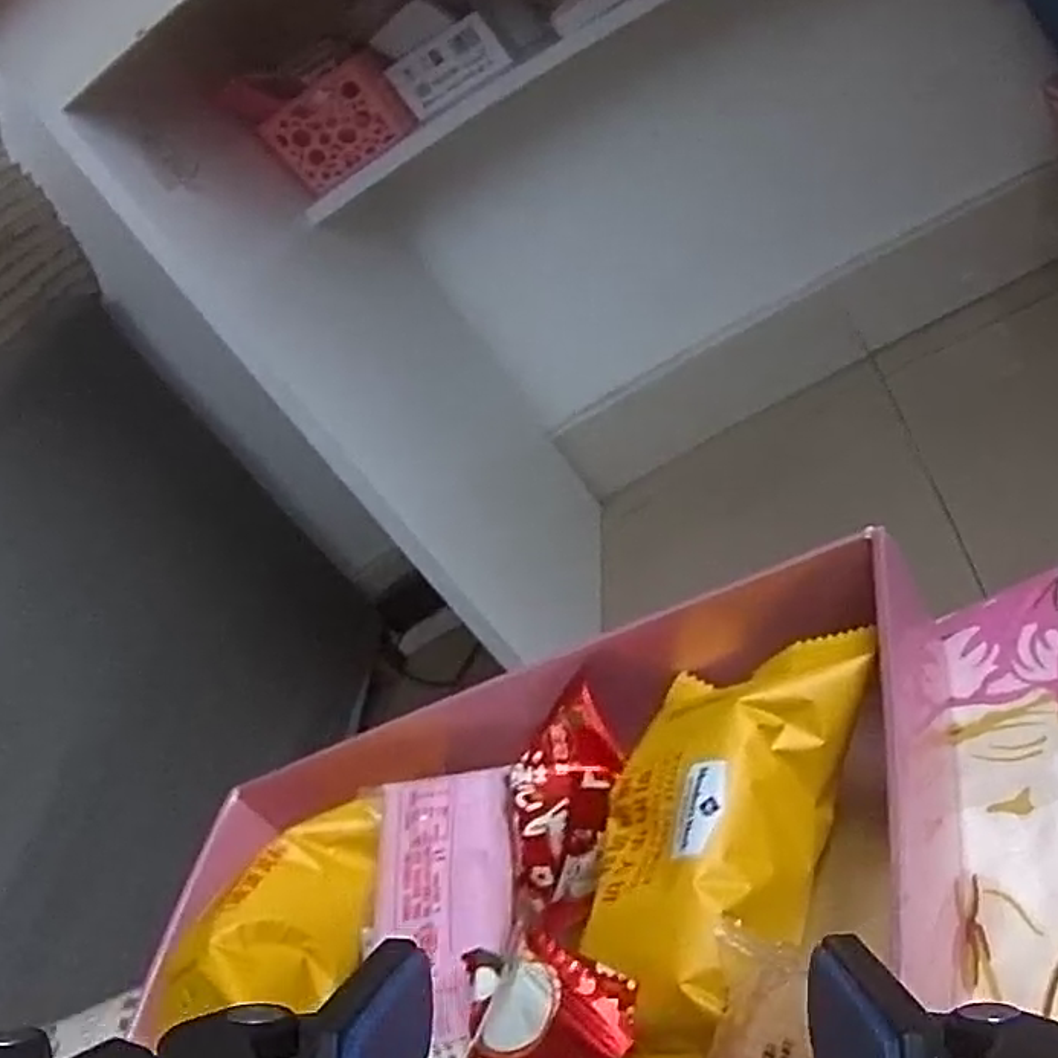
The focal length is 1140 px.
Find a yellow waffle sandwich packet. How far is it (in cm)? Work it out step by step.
Location: (724, 794)
Edge pixels: (609, 820), (814, 874)
Apparent span = √((814 - 609)² + (874 - 820)²) = 212 px
True span ≈ 4.9 cm
Distance = focal length × true span / apparent span = 1140 × 4.9 / 212 = 26.3 cm
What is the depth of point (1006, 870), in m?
0.240
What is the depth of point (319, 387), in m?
0.731
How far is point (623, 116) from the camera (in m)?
0.946
